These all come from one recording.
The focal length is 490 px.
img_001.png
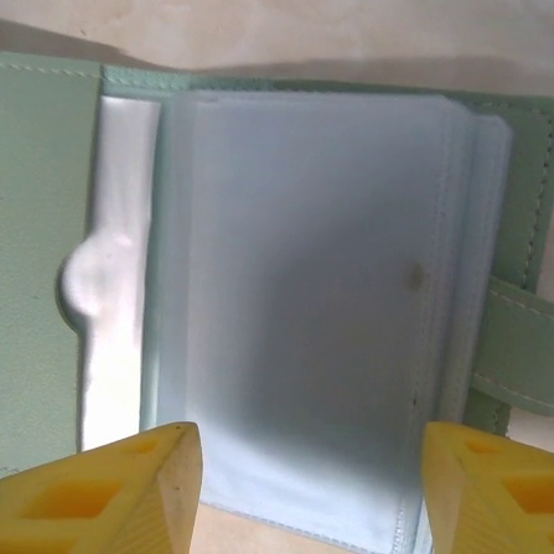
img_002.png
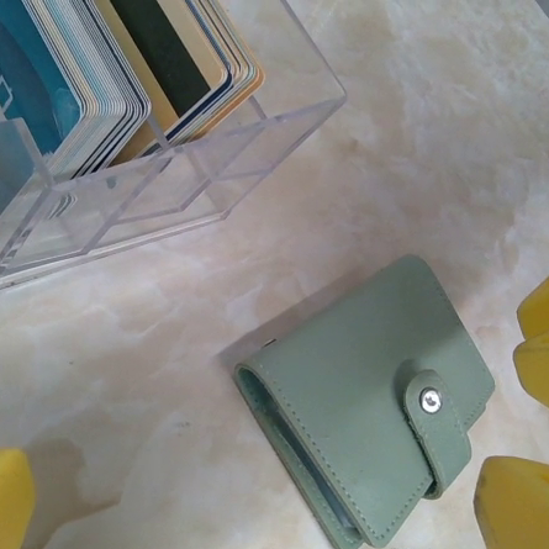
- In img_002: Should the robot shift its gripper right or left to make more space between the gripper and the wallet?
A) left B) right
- A) left
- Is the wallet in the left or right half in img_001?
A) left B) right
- A) left
